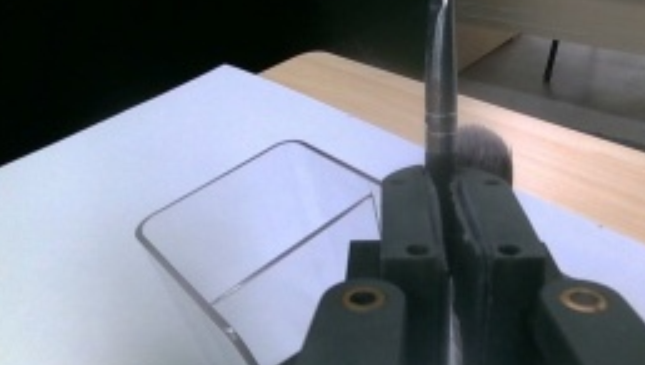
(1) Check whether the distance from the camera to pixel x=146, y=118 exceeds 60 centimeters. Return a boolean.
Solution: false
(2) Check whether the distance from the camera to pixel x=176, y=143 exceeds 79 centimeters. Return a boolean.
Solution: false
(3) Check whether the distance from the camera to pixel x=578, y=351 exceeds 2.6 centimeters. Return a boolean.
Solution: true
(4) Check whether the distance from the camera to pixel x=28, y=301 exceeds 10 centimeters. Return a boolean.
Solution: true
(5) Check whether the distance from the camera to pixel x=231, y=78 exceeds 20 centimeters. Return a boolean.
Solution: true
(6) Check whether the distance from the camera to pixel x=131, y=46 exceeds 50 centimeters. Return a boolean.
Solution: true
